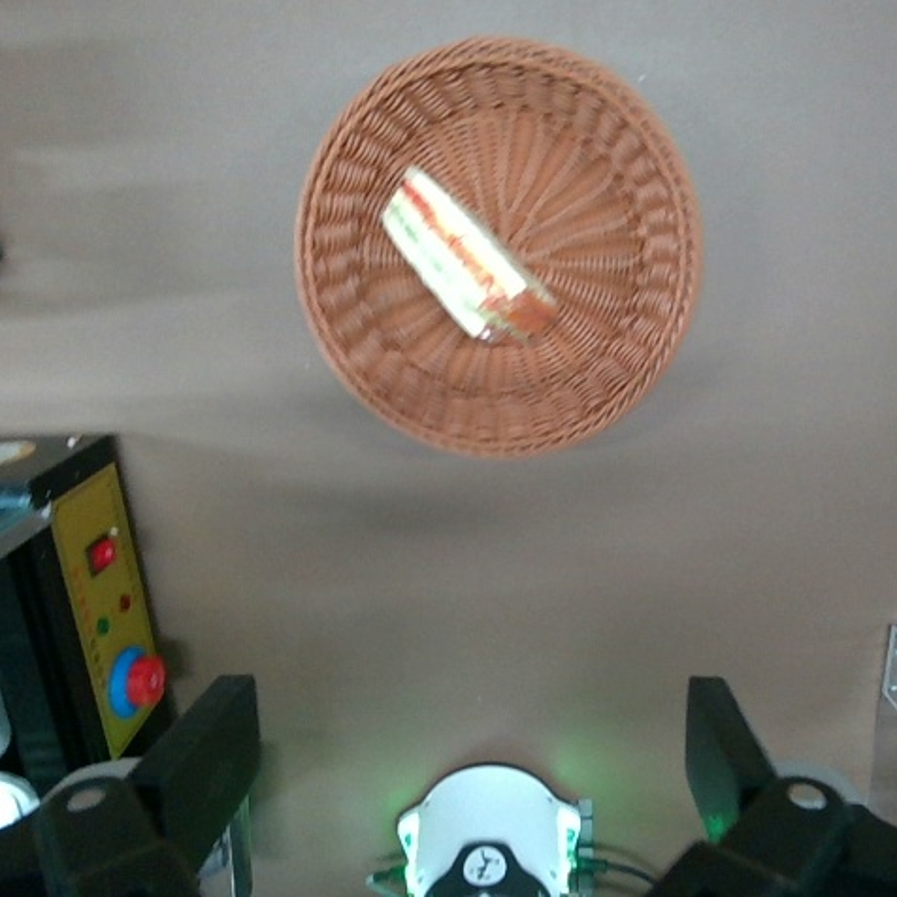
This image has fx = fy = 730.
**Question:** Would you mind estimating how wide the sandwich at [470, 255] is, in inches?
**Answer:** about 2.2 inches

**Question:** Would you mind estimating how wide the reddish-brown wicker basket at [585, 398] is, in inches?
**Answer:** about 11.3 inches

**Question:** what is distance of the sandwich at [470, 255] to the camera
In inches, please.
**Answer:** about 18.8 inches

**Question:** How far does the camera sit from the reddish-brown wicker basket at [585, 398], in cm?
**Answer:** about 58.1 centimetres

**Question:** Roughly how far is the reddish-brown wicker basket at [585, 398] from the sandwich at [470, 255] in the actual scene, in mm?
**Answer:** about 157 millimetres

